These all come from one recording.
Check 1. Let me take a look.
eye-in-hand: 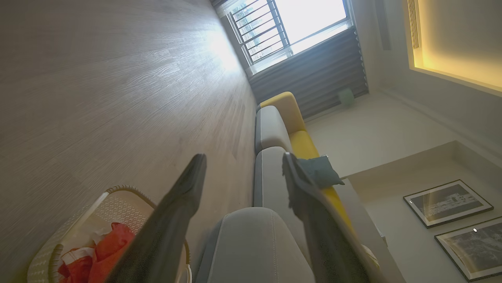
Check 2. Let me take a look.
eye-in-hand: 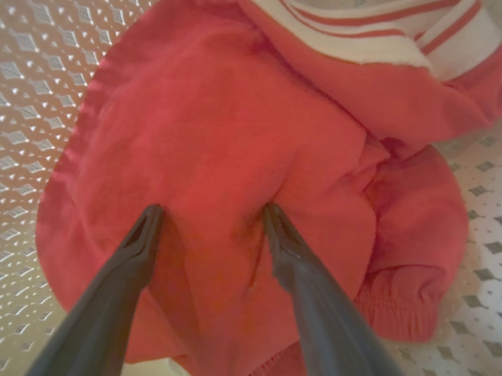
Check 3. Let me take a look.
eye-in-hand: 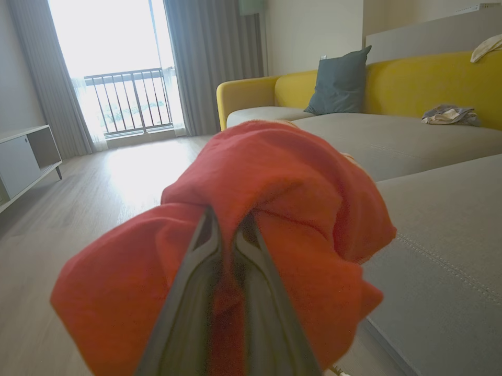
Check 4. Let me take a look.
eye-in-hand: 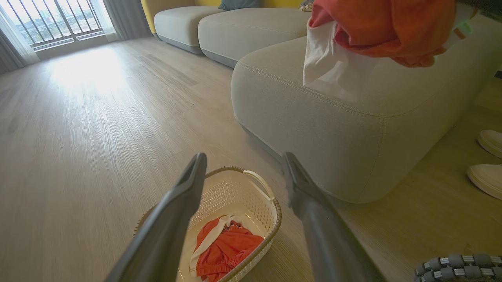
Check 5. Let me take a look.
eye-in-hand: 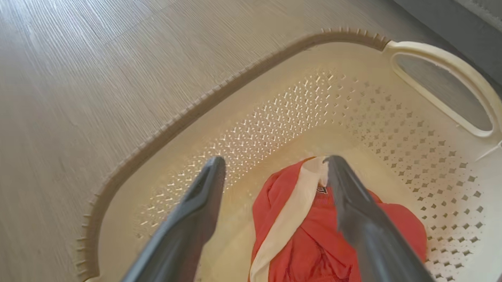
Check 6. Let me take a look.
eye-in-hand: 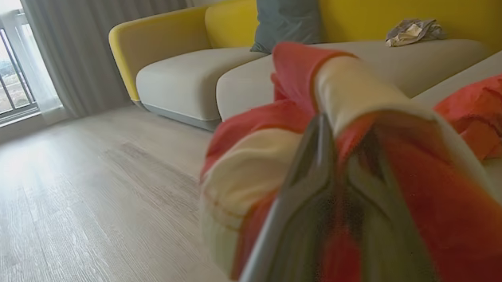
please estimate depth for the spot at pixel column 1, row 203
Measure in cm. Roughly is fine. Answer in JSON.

{"answer_cm": 208}

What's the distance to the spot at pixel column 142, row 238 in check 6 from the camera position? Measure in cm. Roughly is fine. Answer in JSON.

{"answer_cm": 140}

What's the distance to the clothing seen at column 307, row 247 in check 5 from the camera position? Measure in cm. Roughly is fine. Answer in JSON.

{"answer_cm": 26}

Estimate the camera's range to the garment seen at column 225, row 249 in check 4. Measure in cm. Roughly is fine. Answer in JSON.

{"answer_cm": 46}

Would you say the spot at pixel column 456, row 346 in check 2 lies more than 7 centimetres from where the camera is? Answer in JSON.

{"answer": true}

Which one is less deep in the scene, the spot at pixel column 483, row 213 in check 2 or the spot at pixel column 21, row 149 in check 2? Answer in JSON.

{"answer": "spot at pixel column 21, row 149 in check 2"}

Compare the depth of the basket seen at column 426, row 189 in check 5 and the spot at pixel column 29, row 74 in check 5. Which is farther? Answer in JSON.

{"answer": "spot at pixel column 29, row 74 in check 5"}

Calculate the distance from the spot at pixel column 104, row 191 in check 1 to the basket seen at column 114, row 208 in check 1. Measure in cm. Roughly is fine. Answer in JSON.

{"answer_cm": 10}

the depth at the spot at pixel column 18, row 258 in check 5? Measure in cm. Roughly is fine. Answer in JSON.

{"answer_cm": 36}

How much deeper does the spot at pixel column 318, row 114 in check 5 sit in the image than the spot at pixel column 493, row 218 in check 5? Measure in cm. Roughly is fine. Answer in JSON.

{"answer_cm": 12}

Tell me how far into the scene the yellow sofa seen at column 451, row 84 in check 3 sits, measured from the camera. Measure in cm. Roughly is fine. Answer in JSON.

{"answer_cm": 120}

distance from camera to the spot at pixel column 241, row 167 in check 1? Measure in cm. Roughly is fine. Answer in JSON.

{"answer_cm": 156}

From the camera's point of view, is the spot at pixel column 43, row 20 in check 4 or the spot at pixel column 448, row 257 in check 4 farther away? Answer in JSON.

{"answer": "spot at pixel column 43, row 20 in check 4"}

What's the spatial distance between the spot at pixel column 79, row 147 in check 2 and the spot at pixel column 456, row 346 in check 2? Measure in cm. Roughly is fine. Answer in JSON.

{"answer_cm": 19}

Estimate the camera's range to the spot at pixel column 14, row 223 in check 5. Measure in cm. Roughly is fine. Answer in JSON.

{"answer_cm": 38}

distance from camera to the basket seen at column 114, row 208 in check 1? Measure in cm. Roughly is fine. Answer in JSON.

{"answer_cm": 46}

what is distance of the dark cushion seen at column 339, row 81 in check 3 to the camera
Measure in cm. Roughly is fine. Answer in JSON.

{"answer_cm": 171}

